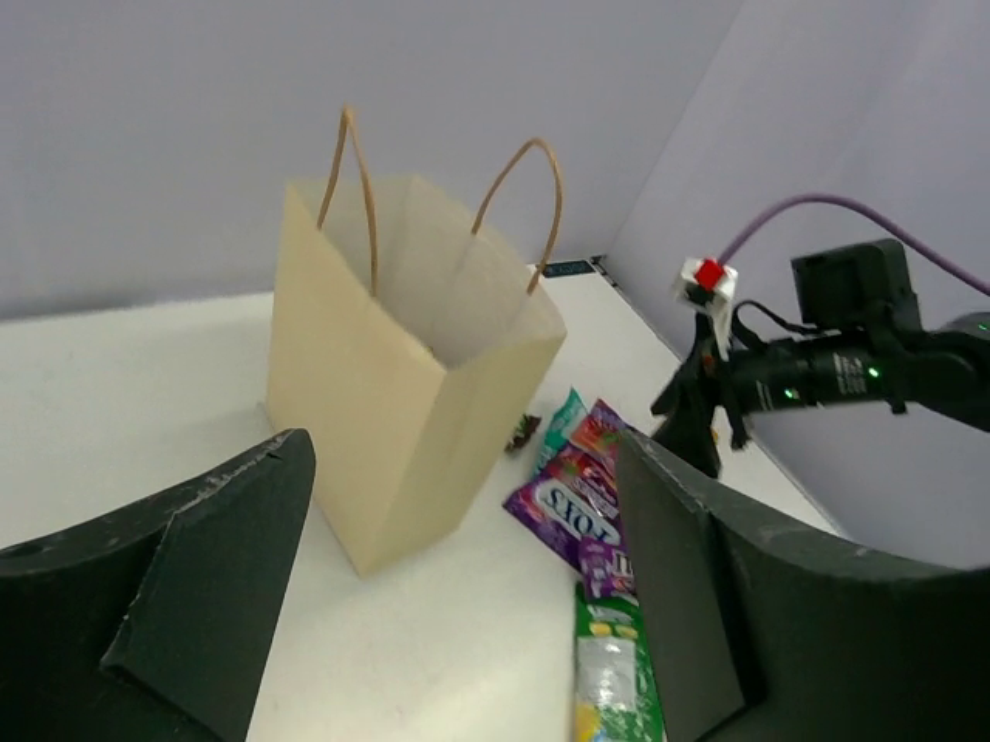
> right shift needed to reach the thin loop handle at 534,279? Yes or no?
Yes.
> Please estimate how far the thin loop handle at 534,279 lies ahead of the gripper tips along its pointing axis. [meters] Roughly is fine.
It's 0.27 meters.
